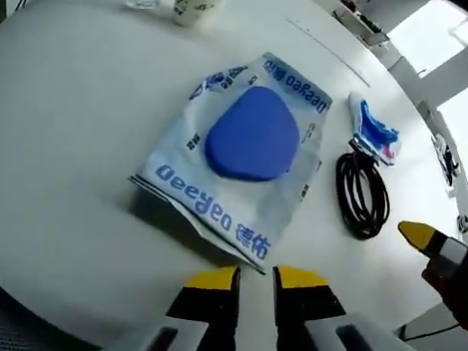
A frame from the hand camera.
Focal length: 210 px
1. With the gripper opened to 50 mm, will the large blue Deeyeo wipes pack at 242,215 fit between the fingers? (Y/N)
N
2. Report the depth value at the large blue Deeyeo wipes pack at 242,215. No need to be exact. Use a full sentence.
The large blue Deeyeo wipes pack at 242,215 has a depth from the camera of 143 mm.
